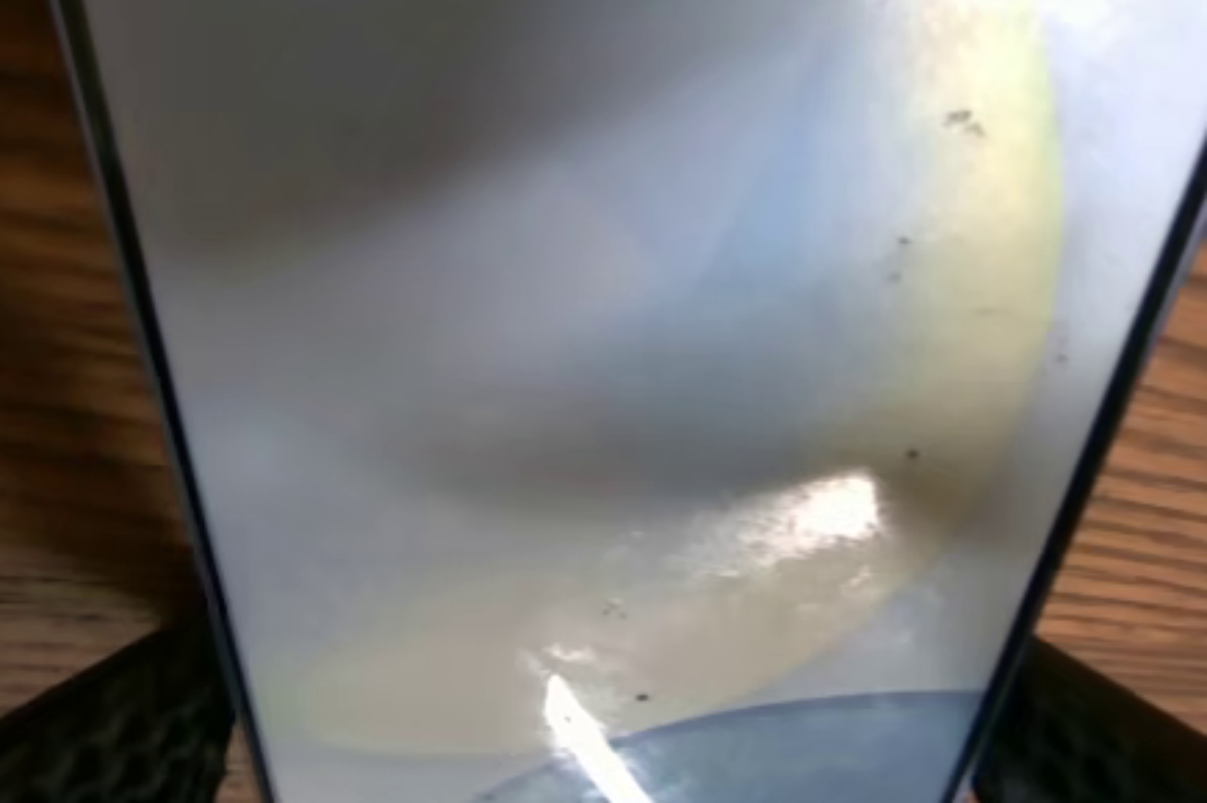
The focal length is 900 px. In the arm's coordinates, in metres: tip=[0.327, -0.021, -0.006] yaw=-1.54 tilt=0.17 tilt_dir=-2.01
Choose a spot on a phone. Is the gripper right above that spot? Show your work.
Phone: at (663, 164)
Where the gripper would land: (597, 663)
Error right in the picture ~ 0.004 m
Error up in the picture ~ 0.057 m
Picture right, in the arm's axes = (cos(yaw), sin(yaw)) = (cos(-1.54), sin(-1.54)) = (0.031, -1.000)
Picture up, in the arm's axes = (-sin(yaw), cos(yaw)) = (1.000, 0.031)
Move = error right * picture right + error up * picture up = 0.004 * (0.031, -1.000) + 0.057 * (1.000, 0.031) = (0.057, -0.002) m
New position = tip + move = (0.327, -0.021) + (0.057, -0.002) = (0.384, -0.023) m
Length of the move = sqrt(0.057**2 + (-0.002)**2) = 0.057 m
Lined up (within 0.02 m)? 0.057 >= 0.02, so no
